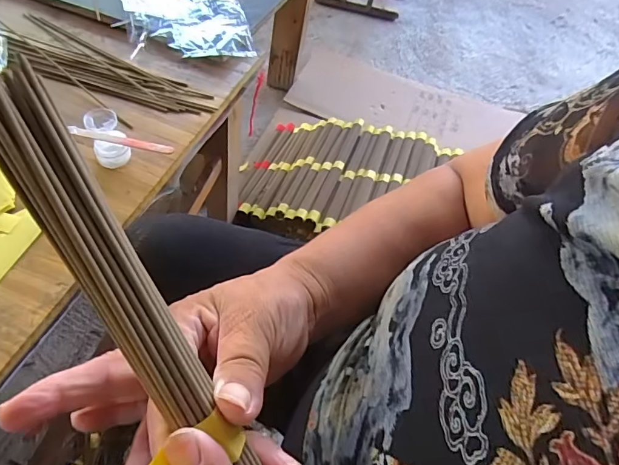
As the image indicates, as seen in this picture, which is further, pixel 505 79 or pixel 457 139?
pixel 505 79

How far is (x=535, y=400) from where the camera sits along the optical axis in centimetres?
15.6

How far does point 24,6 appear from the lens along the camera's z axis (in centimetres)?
56.9

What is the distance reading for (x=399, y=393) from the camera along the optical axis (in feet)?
0.66

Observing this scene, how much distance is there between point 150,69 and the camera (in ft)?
1.72

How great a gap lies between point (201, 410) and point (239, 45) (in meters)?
0.51

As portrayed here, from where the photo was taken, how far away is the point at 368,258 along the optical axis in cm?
28.6

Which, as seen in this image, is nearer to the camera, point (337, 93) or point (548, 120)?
point (548, 120)

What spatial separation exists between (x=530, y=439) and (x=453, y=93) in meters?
1.29

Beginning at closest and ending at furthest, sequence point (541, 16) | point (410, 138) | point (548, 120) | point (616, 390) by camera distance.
point (616, 390) → point (548, 120) → point (410, 138) → point (541, 16)

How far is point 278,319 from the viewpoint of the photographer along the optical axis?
21.4 centimetres

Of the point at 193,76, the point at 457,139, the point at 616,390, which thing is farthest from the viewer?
the point at 457,139

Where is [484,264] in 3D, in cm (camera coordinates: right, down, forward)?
(7.6, 1.3, 20.9)

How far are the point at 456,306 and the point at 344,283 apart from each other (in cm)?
8.2

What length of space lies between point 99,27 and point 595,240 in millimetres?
641

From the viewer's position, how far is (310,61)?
125.6 centimetres

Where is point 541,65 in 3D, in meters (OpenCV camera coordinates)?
(0.715, -0.534, 1.449)

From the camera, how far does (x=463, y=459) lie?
0.16 metres

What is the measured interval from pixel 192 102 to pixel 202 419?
16.82 inches

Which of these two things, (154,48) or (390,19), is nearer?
(154,48)

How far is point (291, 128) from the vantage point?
1.06 m

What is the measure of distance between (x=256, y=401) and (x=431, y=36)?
5.014 ft

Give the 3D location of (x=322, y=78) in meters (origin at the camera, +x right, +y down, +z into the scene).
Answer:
(0.030, -0.445, 1.214)
